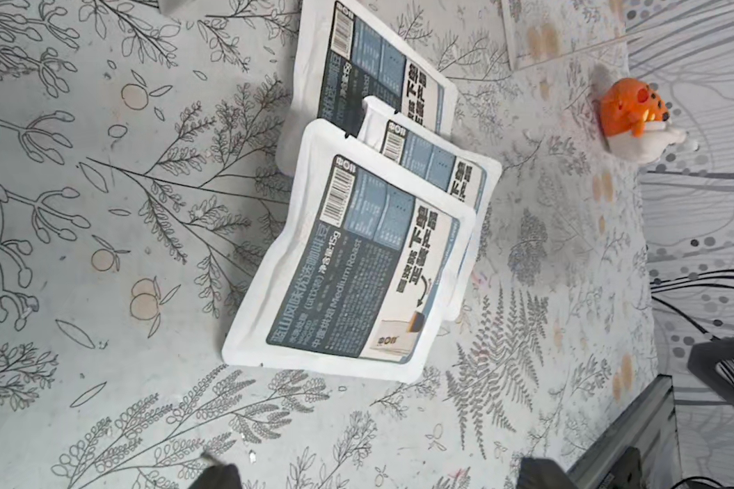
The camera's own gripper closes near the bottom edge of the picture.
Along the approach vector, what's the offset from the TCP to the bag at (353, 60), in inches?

Something like 7.2in.

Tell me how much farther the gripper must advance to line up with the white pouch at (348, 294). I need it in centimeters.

Approx. 11.3cm.

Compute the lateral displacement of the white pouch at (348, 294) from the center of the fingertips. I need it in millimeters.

Best guess: 11mm to the left.

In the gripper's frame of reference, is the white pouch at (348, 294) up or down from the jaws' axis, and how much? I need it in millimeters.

Move 39mm down.

